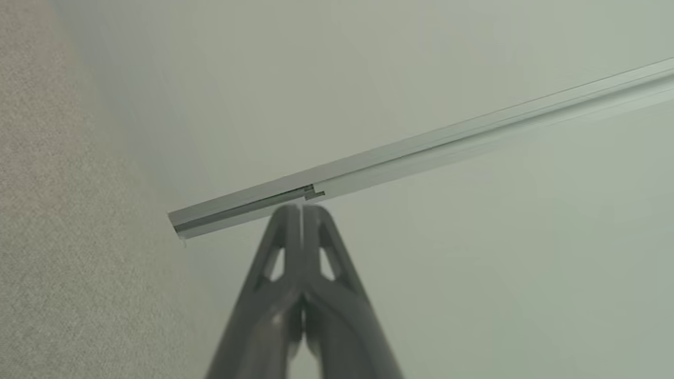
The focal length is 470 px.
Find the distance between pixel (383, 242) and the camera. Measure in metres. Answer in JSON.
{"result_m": 0.842}
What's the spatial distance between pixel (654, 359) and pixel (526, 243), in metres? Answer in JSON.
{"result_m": 0.519}
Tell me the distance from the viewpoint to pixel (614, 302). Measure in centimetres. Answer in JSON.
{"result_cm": 98.3}
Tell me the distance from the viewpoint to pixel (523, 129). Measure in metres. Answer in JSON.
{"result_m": 0.765}
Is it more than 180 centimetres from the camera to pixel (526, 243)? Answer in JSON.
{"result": false}
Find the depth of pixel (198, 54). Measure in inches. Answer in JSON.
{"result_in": 25.2}
